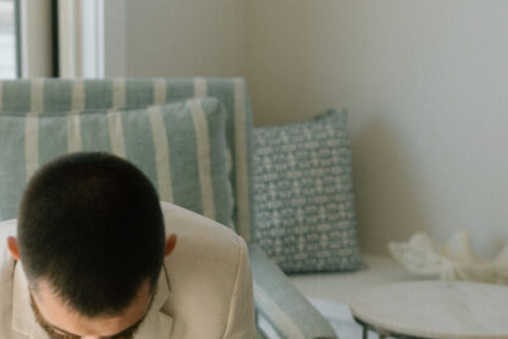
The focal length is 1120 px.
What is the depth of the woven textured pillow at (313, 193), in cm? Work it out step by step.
Endpoints: (297, 122), (311, 274)
Real span ≈ 35.8 cm
Span in pixels = √((311 − 297)² + (274 − 122)²) = 153 px
Distance from the camera = focal length × real span / span in pixels = 1120 × 35.8 / 153 = 262.1 cm
